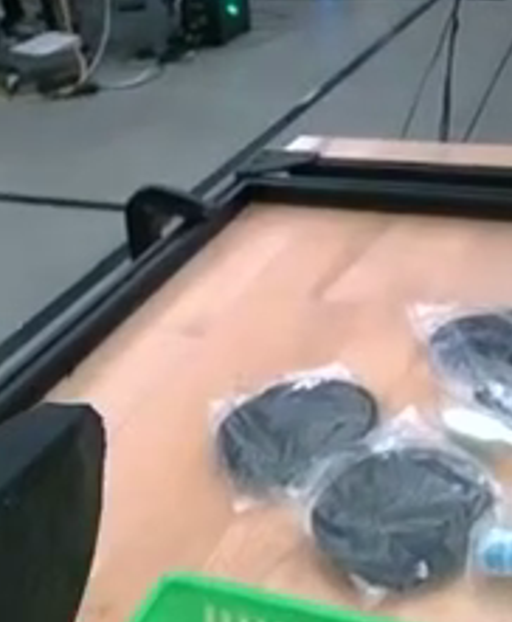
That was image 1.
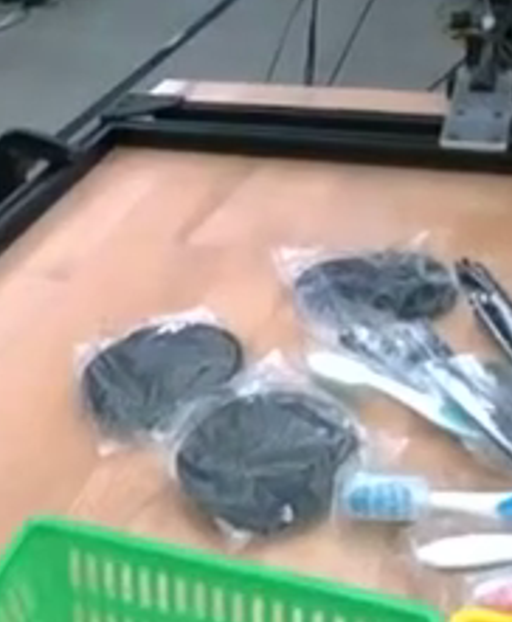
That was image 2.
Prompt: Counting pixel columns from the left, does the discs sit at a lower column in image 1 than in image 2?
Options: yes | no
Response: no

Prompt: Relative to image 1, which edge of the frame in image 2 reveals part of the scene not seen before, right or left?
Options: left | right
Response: right

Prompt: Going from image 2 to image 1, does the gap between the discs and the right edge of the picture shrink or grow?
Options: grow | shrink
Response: shrink

